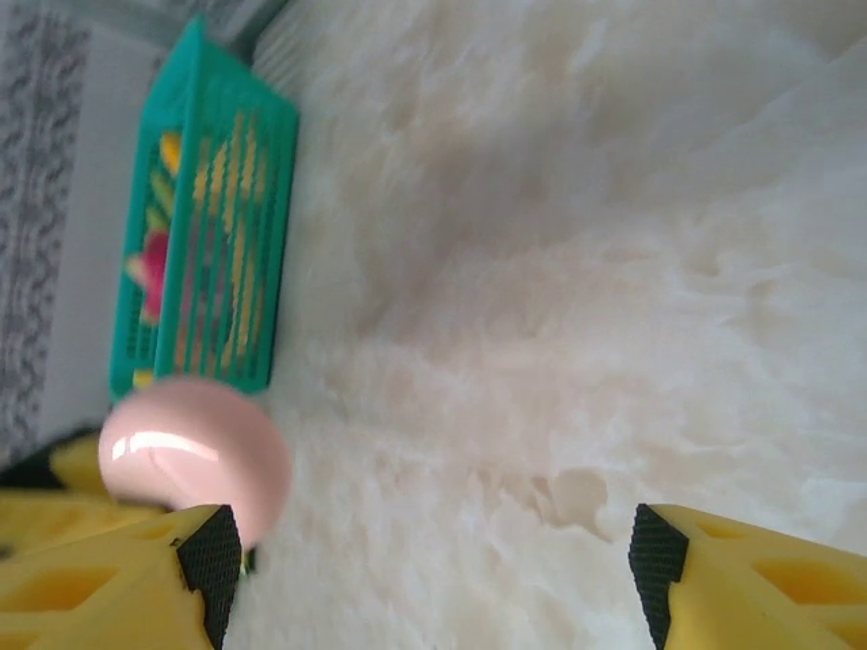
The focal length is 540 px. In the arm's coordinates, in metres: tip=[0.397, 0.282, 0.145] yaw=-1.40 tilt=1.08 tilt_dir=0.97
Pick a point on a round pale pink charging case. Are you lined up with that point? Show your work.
Round pale pink charging case: at (187, 443)
Spot straight below the gripper: (759, 489)
Offset right in the image ≈ -0.058 m
Offset up in the image ≈ 0.015 m
Image right, in the arm's axes = (cos(yaw), sin(yaw)) = (cos(-1.40), sin(-1.40)) = (0.170, -0.985)
Image up, in the arm's axes = (-sin(yaw), cos(yaw)) = (0.985, 0.170)
Move = offset right * image right + offset up * image up = -0.058 * (0.170, -0.985) + 0.015 * (0.985, 0.170) = (0.005, 0.060) m
New position = tip + move = (0.397, 0.282) + (0.005, 0.060) = (0.402, 0.342) m
Distance to move = sqrt(0.005^2 + 0.060^2) = 0.060 m
Lined up (within 0.02 m)? 0.060 >= 0.02, so no
